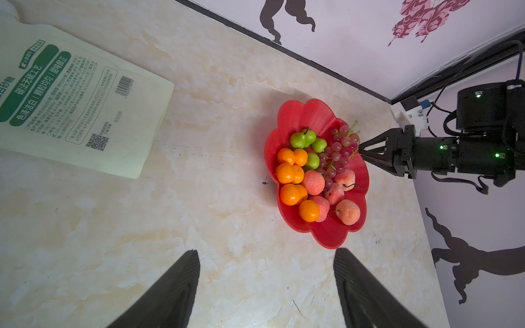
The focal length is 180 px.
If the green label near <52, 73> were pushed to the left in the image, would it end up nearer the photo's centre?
no
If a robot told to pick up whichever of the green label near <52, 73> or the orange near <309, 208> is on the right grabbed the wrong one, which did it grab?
the green label
